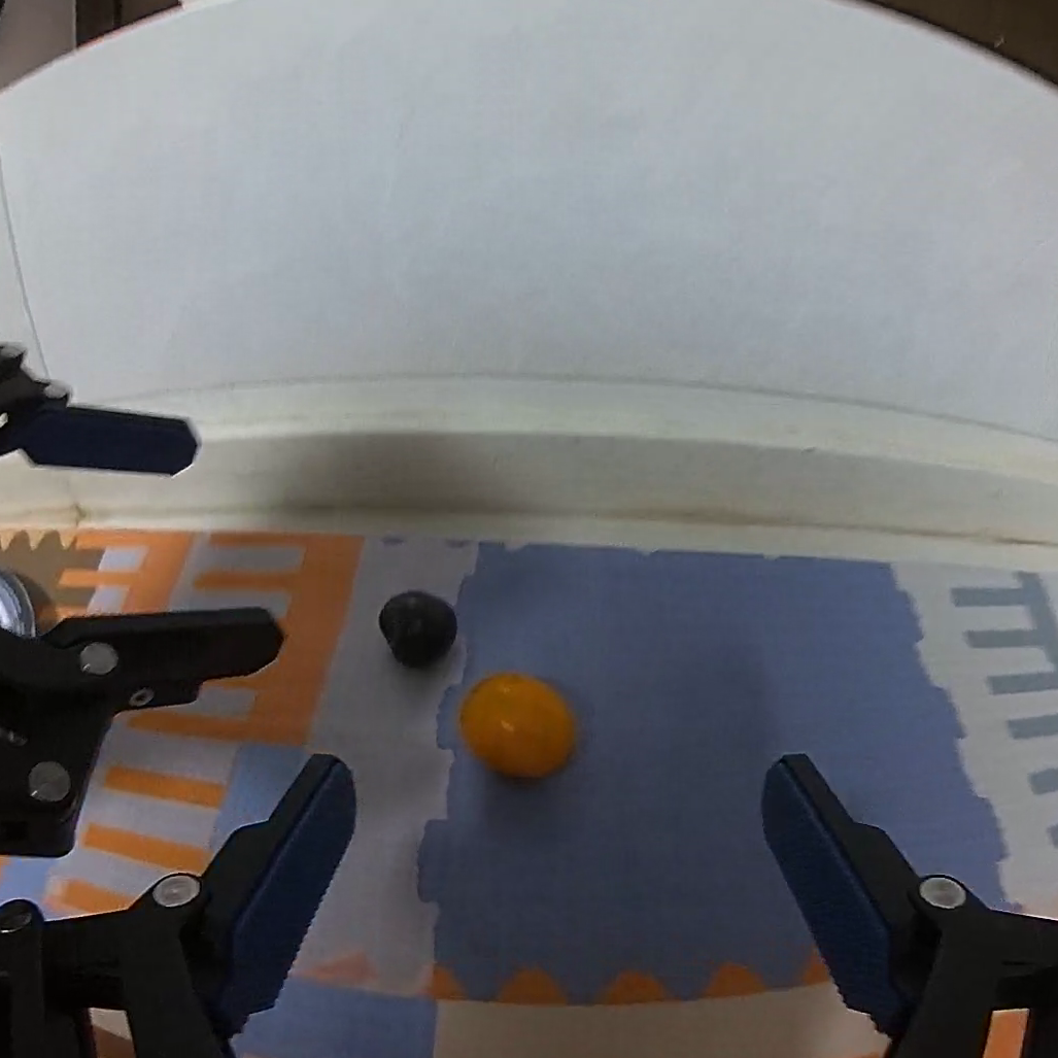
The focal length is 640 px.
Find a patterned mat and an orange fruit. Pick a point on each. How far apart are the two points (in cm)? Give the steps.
Patterned mat: pixel (705, 637), depth: about 23.7 cm
Orange fruit: pixel (514, 725), depth: about 18.0 cm
Difference across the image: about 7.1 cm
Depth difference = 23.7 - 18.0 = 5.7 cm
Straight-line distance = sqrt(difference across the image^2 + depth difference^2) = sqrt(7.1^2 + 5.7^2) = 9.1 cm
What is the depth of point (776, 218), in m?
0.211
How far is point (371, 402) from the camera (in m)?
0.267
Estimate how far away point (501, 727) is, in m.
0.181
